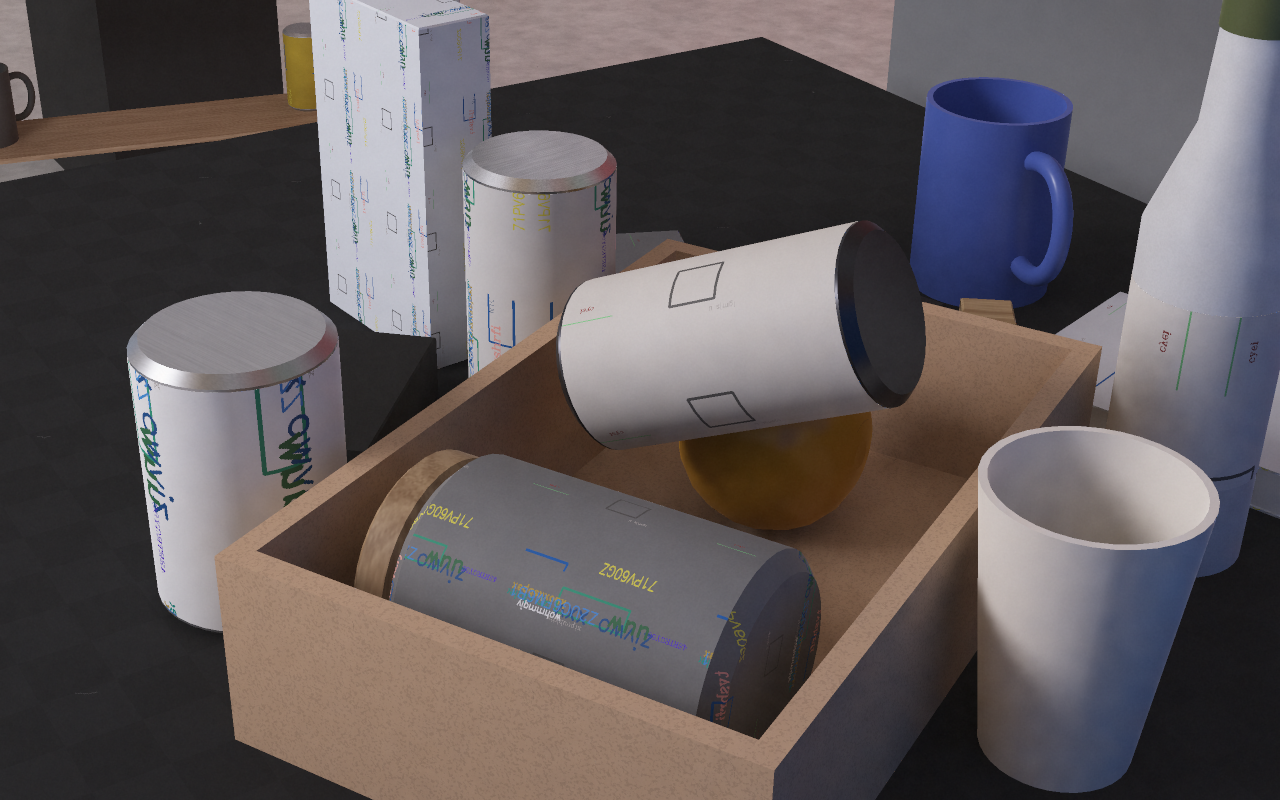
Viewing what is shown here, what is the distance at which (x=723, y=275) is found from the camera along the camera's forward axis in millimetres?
622

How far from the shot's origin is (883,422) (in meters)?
0.77

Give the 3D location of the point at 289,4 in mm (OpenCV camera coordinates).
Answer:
(-812, -916, 4120)

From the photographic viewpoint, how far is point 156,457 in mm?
627

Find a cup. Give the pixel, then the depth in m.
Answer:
(1078, 598), 0.545 m

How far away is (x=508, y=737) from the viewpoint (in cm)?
53.6

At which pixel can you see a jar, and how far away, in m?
[599, 584], 0.552 m

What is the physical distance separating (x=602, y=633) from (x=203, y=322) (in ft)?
0.65

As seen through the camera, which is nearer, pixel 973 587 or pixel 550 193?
pixel 973 587

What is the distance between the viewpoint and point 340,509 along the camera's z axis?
611 millimetres

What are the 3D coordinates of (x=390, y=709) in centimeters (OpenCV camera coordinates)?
(-7.8, 9.7, 55.9)

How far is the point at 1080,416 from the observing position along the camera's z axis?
0.71 metres

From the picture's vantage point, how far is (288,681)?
1.900 ft

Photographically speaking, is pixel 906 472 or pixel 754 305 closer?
pixel 754 305

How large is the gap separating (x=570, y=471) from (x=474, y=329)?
7.9 centimetres

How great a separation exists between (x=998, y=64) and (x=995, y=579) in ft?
2.70

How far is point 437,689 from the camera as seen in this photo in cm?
54.3

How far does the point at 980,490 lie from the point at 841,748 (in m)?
0.09
